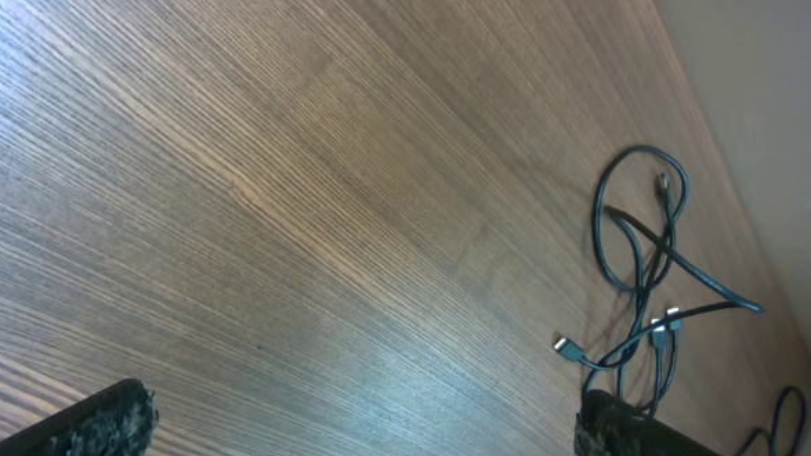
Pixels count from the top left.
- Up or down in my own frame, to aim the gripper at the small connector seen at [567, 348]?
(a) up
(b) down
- (b)
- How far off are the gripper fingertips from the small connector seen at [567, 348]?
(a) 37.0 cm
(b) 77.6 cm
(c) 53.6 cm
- (a)
